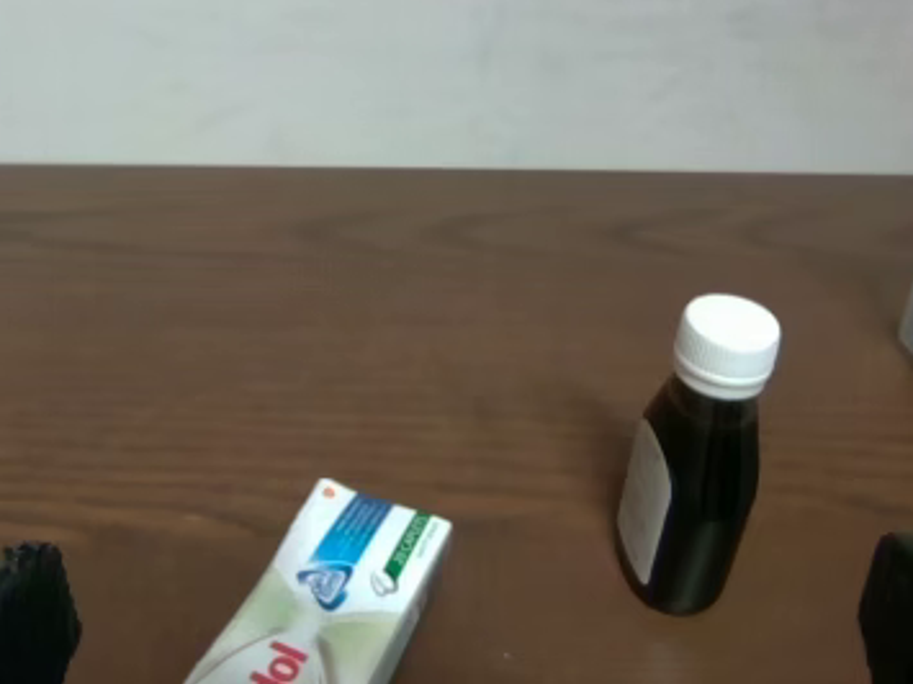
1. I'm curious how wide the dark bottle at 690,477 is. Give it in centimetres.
It measures about 4.1 centimetres.
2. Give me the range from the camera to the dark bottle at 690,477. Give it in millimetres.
That's 266 millimetres.
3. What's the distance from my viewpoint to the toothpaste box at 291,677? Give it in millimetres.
The camera is 234 millimetres from the toothpaste box at 291,677.
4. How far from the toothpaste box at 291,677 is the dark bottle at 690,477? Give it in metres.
The distance is about 0.134 metres.
